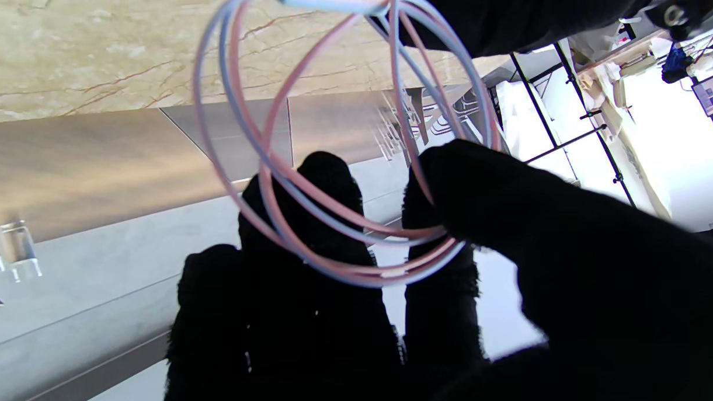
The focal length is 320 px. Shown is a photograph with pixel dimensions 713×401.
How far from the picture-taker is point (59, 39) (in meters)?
0.257

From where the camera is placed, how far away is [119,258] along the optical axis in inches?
14.75

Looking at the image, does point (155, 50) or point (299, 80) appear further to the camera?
point (299, 80)

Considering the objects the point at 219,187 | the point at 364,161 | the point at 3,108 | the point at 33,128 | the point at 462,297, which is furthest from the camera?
the point at 364,161

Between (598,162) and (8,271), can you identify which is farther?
(598,162)

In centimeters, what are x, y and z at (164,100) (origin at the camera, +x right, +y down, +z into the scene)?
(-24.2, -12.7, 39.8)

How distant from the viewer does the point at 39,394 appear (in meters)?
0.305

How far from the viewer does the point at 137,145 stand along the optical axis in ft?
1.362

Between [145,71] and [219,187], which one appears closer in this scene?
[145,71]

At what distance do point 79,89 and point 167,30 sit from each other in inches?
4.61

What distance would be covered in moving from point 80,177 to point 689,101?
11.623ft

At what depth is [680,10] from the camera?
0.507 feet

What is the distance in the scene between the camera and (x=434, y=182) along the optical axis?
0.083 metres

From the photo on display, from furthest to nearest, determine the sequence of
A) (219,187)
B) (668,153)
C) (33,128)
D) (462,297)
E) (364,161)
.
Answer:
(668,153), (364,161), (219,187), (33,128), (462,297)

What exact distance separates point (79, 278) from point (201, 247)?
0.428 feet

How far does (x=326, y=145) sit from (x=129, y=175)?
33.3 centimetres

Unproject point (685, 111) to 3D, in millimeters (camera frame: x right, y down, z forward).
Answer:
(2505, -680, 2401)

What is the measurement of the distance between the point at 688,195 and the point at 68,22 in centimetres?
372.0

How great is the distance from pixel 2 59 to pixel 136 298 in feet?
0.870

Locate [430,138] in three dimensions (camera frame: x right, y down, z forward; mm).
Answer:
(227, -191, 987)

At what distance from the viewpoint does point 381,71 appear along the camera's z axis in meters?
0.578

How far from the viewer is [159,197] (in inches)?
16.50

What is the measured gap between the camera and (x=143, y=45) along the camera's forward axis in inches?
11.86
